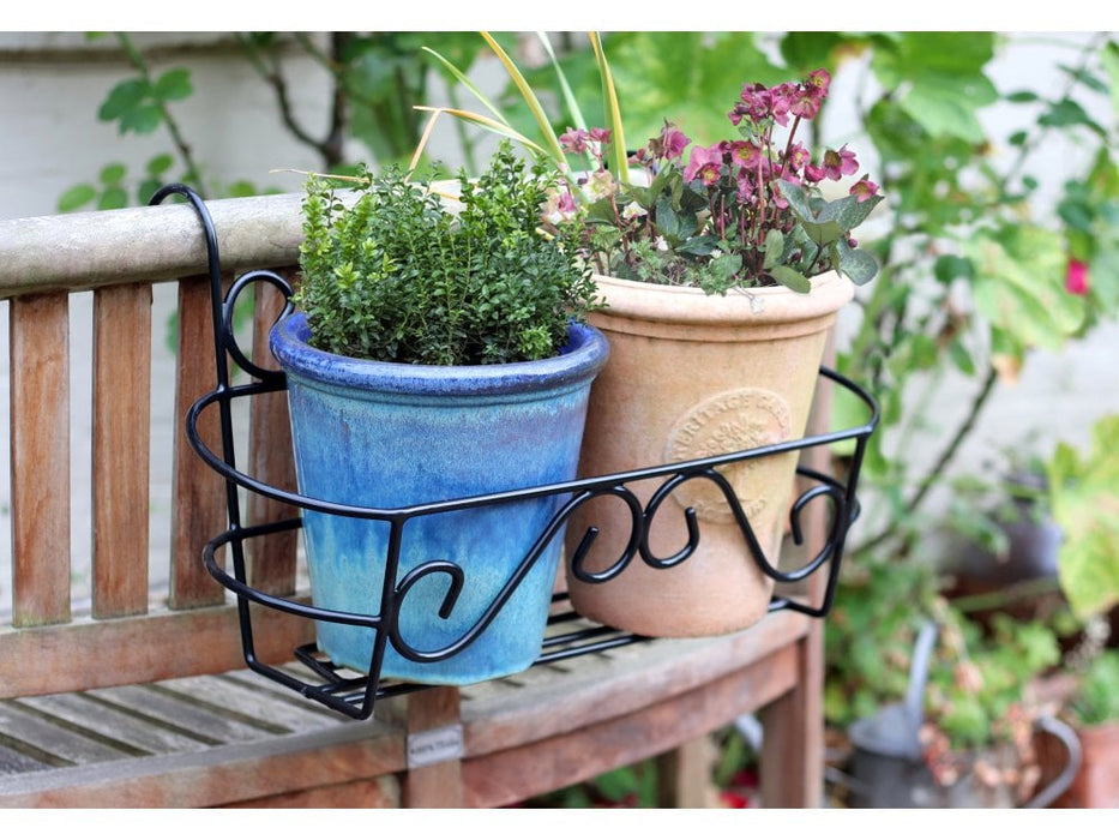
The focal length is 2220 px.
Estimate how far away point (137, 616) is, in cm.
159.1
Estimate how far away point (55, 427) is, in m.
1.51
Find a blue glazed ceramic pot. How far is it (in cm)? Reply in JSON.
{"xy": [435, 465], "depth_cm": 137.9}
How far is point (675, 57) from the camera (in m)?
2.14
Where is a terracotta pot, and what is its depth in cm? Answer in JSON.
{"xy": [686, 417], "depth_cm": 149.7}
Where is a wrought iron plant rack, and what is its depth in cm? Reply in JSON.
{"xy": [570, 496], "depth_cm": 147.4}
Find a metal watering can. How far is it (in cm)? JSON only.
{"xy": [906, 766], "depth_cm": 276.9}
